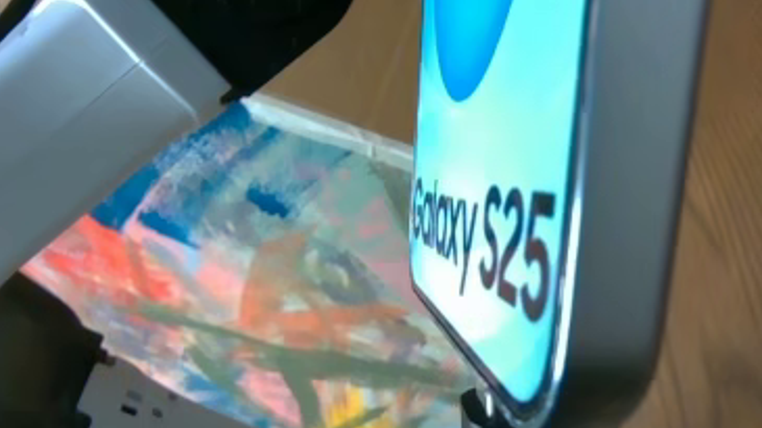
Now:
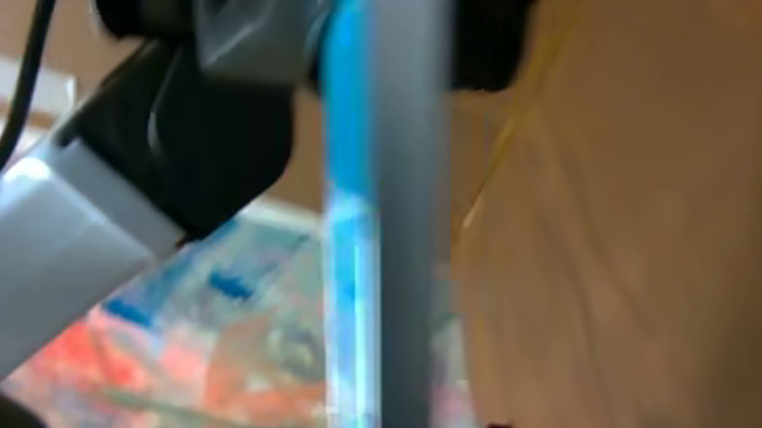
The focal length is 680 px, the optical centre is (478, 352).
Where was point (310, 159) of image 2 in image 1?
[354, 67]
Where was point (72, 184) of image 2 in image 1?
[105, 18]
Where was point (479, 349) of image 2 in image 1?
hidden
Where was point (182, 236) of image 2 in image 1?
[227, 90]
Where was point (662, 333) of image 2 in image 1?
[735, 256]
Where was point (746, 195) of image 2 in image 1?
out of view
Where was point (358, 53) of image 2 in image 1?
moved
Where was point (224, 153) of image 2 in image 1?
out of view
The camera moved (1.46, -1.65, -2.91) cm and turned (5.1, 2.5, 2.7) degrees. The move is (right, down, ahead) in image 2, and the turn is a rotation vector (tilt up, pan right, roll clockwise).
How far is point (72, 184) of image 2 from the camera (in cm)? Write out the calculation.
Same point in image 1: (105, 18)
Lens distortion: small
Without the rotation = (105, 18) rotated by (-5.1, -2.5, -2.7) degrees = (67, 101)
Parallax in y = 101 − 184 = -83 px
Pixels from centre = 101 − 352 = -251 px
Depth = (focal length × move down − pixels from centre × move ahead) / parallax = (680 × (-1.65) − (-251) × (-2.91)) / (-83) = (-1122 − 730.41) / (-83) = -1852.41 / (-83) = 22.3 cm
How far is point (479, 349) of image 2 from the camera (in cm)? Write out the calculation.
Same point in image 1: hidden, so can't triangulate
Depth ≈ 77.2 cm
